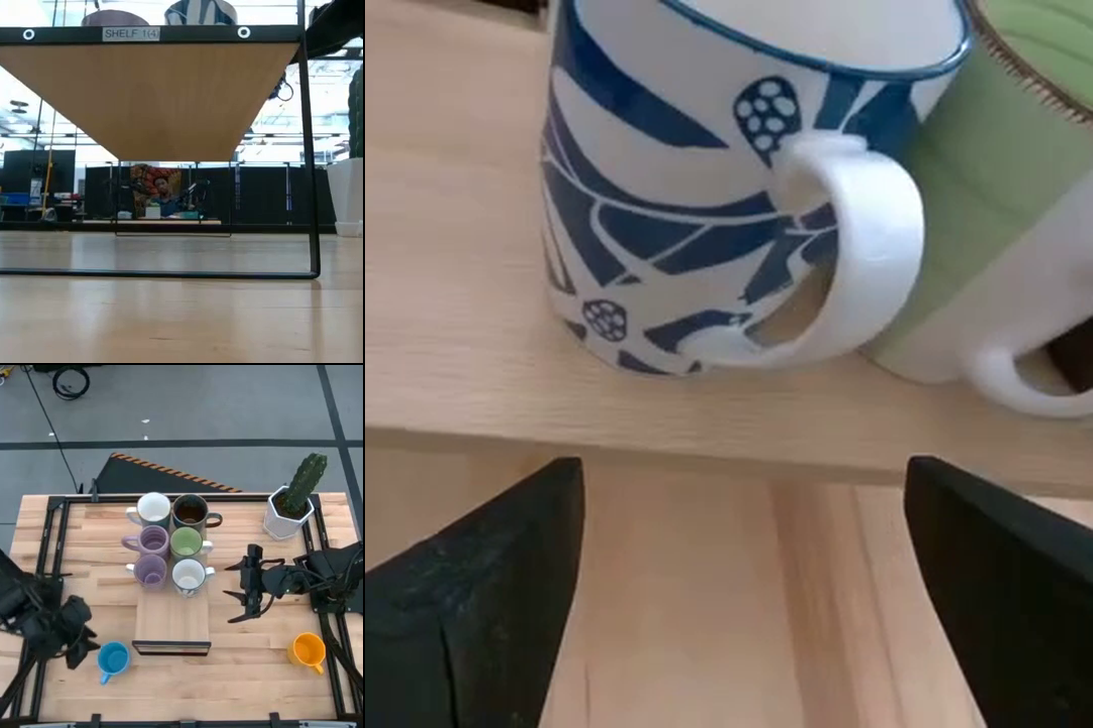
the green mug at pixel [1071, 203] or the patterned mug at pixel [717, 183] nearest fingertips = the patterned mug
